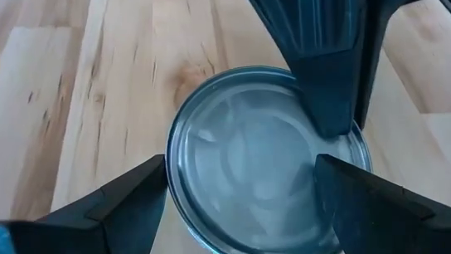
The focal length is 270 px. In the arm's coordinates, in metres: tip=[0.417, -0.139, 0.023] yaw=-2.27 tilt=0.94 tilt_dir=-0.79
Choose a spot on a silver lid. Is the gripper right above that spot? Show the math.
Silver lid: at (261, 168)
Where the gripper would land: (246, 168)
Error right in the image ~ 0.005 m
Error up in the image ~ -0.001 m
Image right, in the arm's axes = (cos(yaw), sin(yaw)) = (cos(-2.27), sin(-2.27)) = (-0.644, -0.765)
Image up, in the arm's axes = (-sin(yaw), cos(yaw)) = (0.765, -0.644)
Move = error right * image right + error up * image up = 0.005 * (-0.644, -0.765) + (-0.001) * (0.765, -0.644) = (-0.004, -0.003) m
Target = tip + move = (0.417, -0.139) + (-0.004, -0.003) = (0.413, -0.142) m
Length of the move = sqrt((-0.004)**2 + (-0.003)**2) = 0.005 m
Lined up (within 0.02 m)? 0.005 < 0.02, so yes
